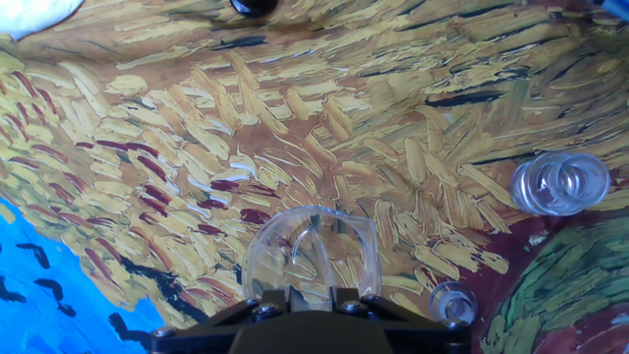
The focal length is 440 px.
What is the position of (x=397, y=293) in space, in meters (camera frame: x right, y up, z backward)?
(0.066, -0.099, -0.367)

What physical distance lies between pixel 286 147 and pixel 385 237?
11.5cm

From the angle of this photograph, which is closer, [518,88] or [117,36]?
[518,88]

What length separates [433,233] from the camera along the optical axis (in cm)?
36.9

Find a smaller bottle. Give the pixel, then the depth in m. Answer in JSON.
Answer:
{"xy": [452, 301], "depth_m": 0.359}

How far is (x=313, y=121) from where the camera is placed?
1.271 ft

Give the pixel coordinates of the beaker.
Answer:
[310, 250]

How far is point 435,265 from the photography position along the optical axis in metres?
0.37

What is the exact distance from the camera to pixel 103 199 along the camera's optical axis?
0.40 meters

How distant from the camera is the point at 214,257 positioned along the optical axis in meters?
0.39

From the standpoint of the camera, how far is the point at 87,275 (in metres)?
0.39

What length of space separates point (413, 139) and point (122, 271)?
0.28m

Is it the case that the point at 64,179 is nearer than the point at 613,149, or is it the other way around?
the point at 613,149

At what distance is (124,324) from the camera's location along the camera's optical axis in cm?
38.7

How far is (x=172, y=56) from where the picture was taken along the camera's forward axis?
0.41 meters

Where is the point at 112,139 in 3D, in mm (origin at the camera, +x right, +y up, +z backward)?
(-186, 31, -405)

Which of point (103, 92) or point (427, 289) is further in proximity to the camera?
point (103, 92)

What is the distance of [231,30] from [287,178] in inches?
5.64

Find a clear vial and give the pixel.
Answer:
[560, 184]

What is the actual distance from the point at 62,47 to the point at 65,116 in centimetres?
6.5
